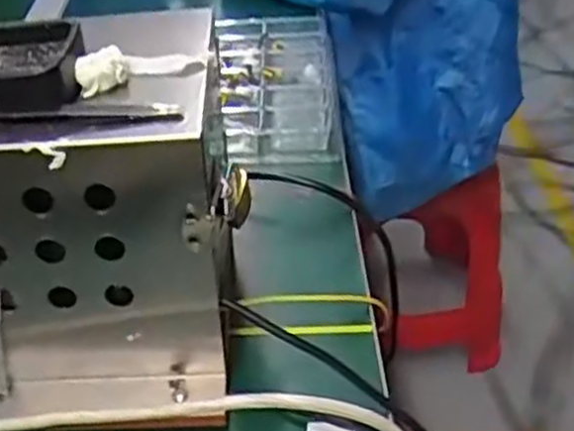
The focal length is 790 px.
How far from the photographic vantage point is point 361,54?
1.00 metres

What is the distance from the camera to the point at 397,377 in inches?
56.92

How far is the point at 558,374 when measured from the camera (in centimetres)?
138.6

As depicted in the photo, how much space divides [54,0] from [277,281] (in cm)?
57.9

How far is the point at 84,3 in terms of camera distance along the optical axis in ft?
3.44

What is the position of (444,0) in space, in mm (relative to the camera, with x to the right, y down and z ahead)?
(198, -271, 1039)

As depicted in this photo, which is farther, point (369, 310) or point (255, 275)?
point (255, 275)

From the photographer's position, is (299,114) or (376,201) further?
(376,201)

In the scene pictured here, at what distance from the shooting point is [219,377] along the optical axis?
0.43 meters

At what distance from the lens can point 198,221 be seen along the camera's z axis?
0.38m

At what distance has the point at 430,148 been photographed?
1.11 m

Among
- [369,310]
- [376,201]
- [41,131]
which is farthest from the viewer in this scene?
[376,201]

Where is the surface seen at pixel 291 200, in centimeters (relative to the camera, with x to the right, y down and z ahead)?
(0.3, -1.1, 58.4)

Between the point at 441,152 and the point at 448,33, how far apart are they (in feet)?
0.52

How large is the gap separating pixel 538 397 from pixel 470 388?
0.11 metres

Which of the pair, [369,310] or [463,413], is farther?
[463,413]

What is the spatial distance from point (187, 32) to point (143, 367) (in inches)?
7.55

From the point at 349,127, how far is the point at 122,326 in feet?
2.24

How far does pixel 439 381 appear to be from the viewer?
4.731 feet

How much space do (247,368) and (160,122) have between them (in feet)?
0.56

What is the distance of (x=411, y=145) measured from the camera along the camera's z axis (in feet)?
3.62

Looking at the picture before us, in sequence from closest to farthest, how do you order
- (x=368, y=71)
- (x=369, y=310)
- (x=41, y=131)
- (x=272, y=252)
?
(x=41, y=131)
(x=369, y=310)
(x=272, y=252)
(x=368, y=71)

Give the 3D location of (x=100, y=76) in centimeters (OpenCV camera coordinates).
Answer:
(-9.3, -6.9, 39.0)
